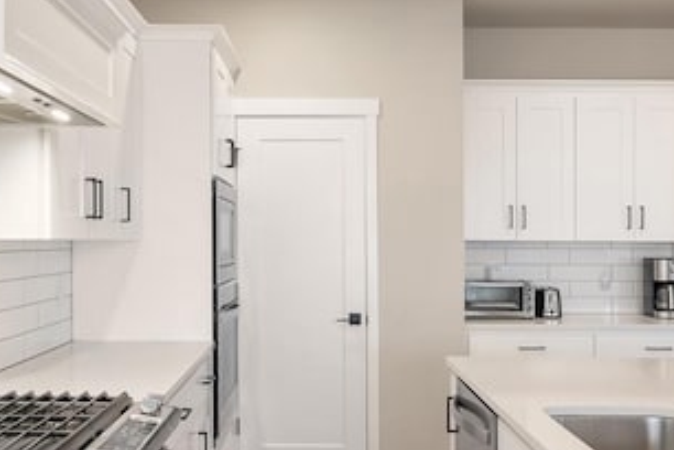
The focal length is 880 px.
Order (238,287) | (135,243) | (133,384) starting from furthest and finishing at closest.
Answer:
1. (238,287)
2. (135,243)
3. (133,384)

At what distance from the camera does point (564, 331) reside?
4.79 metres

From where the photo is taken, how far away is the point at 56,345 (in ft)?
11.3

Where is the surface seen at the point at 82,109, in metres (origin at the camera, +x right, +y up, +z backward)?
(-0.66, 0.29, -2.29)

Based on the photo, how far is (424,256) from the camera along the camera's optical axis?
487cm

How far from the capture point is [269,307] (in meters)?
4.85

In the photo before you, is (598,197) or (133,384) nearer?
(133,384)

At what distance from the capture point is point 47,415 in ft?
6.57

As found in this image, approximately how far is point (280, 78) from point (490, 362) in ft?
7.82

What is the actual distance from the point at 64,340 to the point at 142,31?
1.33m

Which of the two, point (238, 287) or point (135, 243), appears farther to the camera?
point (238, 287)

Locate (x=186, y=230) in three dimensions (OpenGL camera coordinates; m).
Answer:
(-0.65, -0.03, -3.76)

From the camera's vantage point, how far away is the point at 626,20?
5508 millimetres

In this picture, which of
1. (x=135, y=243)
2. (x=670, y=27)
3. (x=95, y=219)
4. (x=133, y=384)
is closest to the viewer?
(x=133, y=384)

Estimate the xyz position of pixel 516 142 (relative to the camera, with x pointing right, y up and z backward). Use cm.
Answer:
(103, 46, -519)

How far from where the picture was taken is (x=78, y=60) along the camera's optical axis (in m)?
2.32

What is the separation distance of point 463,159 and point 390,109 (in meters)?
0.51

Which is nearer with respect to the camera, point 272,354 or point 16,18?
point 16,18

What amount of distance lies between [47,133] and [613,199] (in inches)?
143

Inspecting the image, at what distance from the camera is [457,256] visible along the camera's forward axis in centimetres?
487

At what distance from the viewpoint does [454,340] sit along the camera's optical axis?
15.8 feet

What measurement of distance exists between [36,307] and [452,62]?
2.74m

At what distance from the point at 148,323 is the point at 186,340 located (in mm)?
178
